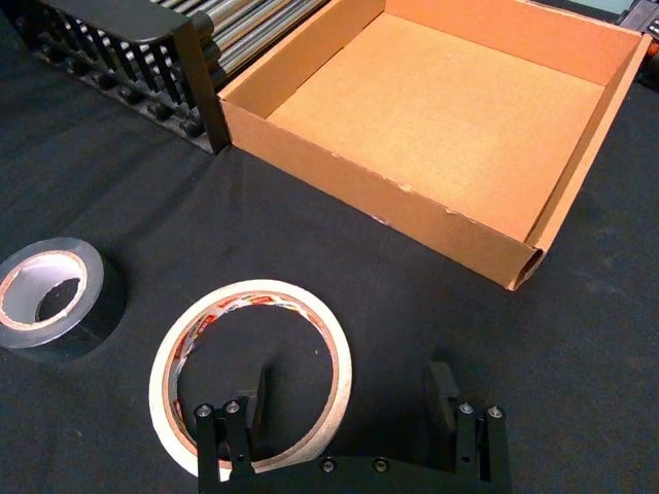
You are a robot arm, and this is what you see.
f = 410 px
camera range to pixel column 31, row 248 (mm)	202
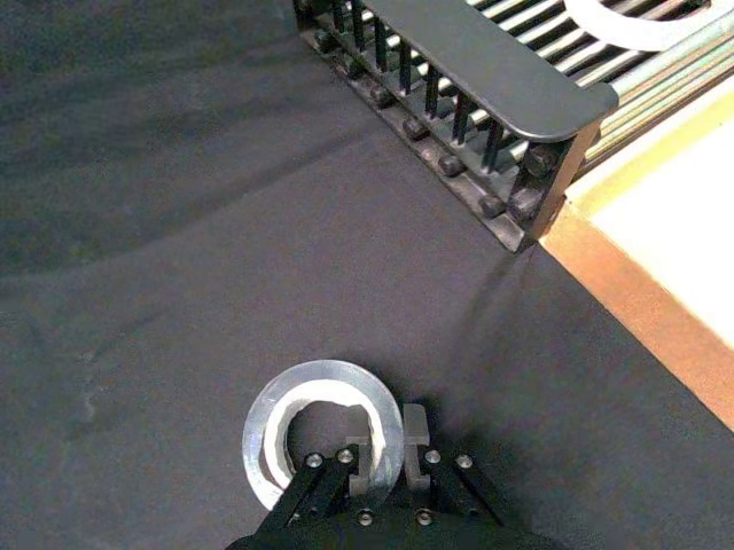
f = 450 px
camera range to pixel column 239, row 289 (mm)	223
